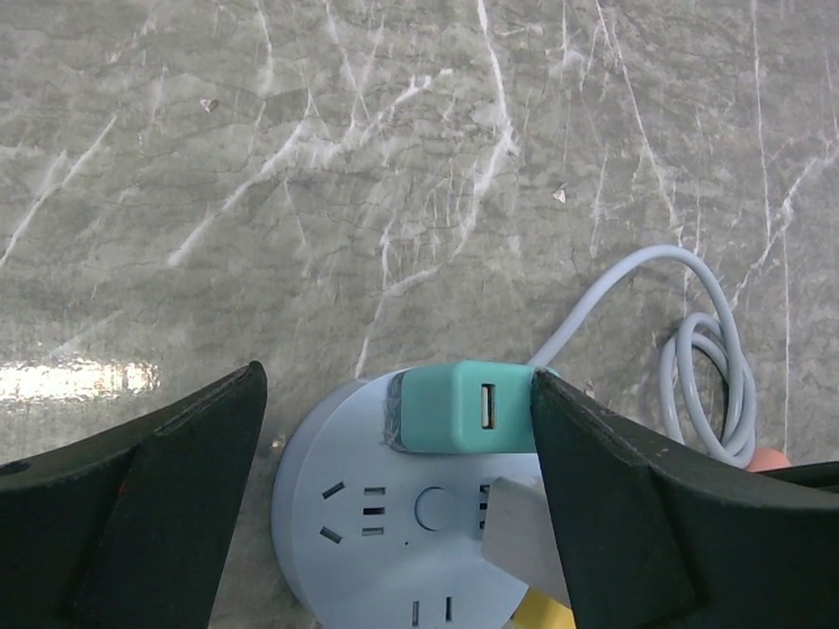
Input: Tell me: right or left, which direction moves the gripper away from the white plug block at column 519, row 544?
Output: Left.
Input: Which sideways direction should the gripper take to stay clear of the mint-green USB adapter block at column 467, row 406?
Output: Left.
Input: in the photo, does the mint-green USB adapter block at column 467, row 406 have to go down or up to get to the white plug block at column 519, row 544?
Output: Down.
